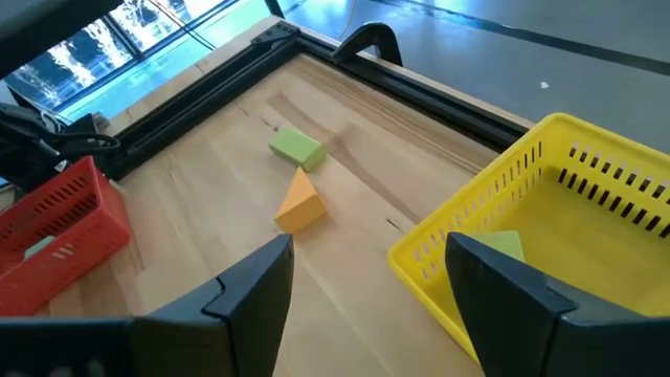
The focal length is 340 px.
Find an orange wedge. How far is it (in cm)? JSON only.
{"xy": [302, 202], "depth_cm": 28.9}
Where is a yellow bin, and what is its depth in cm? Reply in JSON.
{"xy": [544, 209], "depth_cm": 24.5}
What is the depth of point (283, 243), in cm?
9.6
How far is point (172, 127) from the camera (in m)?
0.460
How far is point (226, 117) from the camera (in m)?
0.462
